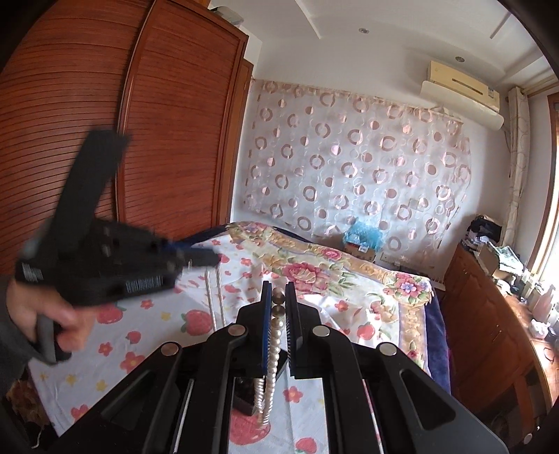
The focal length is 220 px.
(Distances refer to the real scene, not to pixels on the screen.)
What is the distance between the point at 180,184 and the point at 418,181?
1909mm

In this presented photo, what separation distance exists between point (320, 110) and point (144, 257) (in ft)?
7.012

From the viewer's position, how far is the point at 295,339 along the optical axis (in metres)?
0.077

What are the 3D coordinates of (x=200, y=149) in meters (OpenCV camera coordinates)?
(-0.455, -0.500, 1.118)

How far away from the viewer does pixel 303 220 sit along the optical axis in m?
2.236

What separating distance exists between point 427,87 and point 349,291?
181.6 centimetres

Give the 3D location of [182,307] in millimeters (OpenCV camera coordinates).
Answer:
(-232, 173, 463)

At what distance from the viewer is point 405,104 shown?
57.06 inches

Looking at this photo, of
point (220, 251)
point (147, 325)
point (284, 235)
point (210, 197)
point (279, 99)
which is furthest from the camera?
point (279, 99)

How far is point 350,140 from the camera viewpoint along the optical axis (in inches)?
70.57

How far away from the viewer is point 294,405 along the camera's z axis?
28.7 centimetres

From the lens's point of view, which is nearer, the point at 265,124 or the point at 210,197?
the point at 210,197

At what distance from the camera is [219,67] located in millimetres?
943

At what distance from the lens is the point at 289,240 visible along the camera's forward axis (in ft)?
4.997

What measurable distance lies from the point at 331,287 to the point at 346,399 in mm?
1116

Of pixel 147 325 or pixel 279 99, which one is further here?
pixel 279 99

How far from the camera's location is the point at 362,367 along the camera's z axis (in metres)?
0.064
